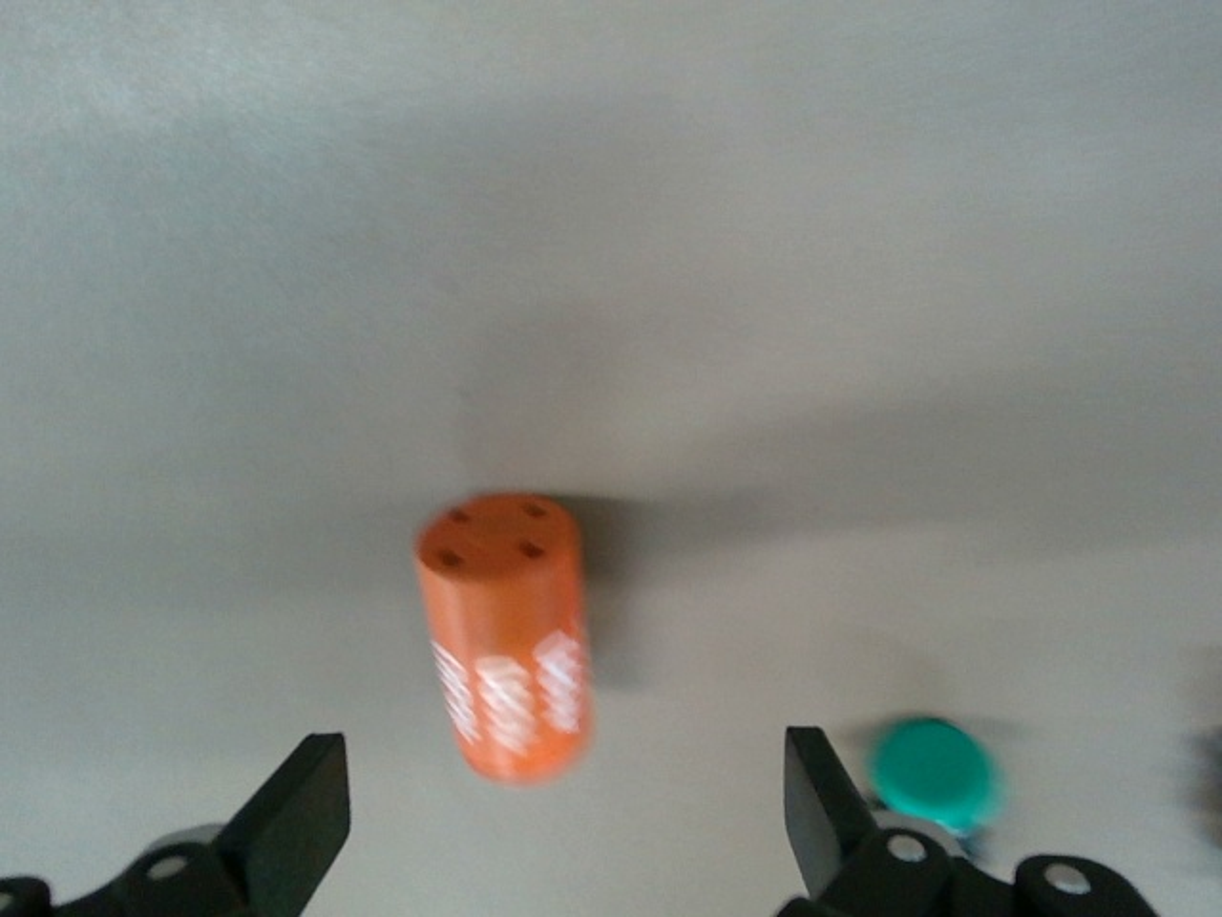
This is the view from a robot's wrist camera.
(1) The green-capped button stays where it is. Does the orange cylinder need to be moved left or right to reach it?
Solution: right
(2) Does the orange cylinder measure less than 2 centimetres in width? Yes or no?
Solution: no
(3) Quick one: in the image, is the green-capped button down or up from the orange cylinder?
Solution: down
